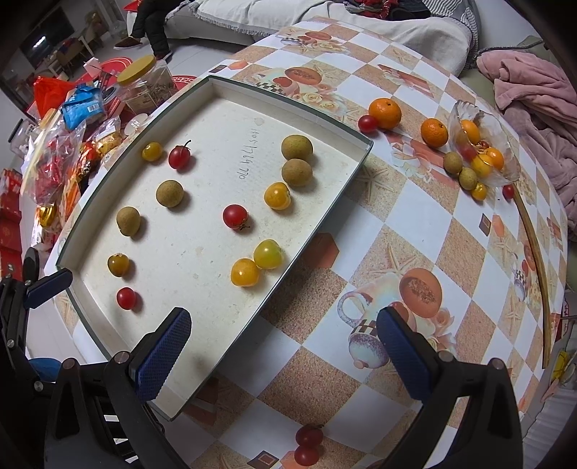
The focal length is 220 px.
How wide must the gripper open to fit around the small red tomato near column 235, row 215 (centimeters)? Something like 2.1 cm.
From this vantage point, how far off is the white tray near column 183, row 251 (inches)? Roughly 7.1 in from the viewpoint.
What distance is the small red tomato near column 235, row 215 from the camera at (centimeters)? Close to 16.9 cm.
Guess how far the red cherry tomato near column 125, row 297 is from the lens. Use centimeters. Depth: 15.6 cm.
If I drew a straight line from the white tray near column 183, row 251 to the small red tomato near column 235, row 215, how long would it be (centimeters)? 5.8 cm
